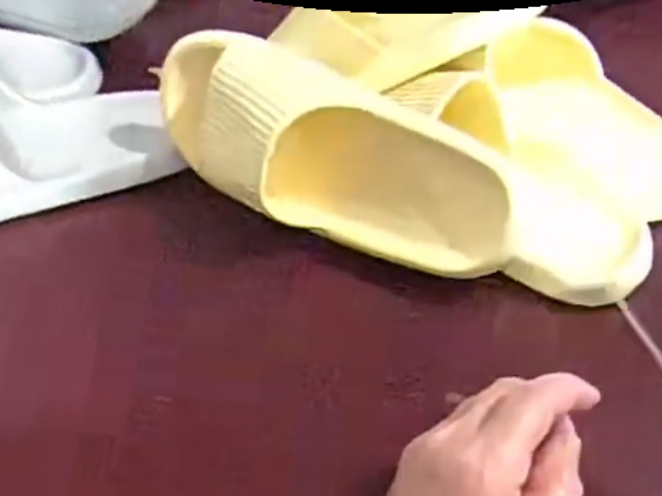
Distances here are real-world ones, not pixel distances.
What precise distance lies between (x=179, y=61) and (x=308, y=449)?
285 millimetres

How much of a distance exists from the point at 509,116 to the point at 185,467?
13.04 inches

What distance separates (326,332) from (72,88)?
29.4 cm

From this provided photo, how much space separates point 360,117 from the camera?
50.7cm

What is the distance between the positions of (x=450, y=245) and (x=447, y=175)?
1.70 inches

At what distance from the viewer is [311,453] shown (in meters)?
0.580

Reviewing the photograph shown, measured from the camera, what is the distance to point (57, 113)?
0.599 meters

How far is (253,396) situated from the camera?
58.3 cm

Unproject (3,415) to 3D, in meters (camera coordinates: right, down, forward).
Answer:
(-0.221, 0.113, 0.546)

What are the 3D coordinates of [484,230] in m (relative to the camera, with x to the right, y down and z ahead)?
(0.091, -0.010, 0.488)

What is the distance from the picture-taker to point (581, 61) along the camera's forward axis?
563 millimetres

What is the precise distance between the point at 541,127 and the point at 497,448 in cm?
29.2

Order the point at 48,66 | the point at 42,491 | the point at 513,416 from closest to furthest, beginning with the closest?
the point at 513,416
the point at 42,491
the point at 48,66

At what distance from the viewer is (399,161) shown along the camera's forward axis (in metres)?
0.510

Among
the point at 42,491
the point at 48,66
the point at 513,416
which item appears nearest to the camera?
the point at 513,416

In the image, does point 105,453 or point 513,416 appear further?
point 105,453

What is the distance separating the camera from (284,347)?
58.4 centimetres

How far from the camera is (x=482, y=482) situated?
1.038 ft

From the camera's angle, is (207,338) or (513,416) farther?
(207,338)

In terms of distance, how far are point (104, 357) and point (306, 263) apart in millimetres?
157

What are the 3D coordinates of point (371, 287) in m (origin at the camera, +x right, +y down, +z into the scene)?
(0.028, 0.027, 0.572)

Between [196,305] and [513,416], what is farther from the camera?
[196,305]

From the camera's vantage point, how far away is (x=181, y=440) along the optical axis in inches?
22.59
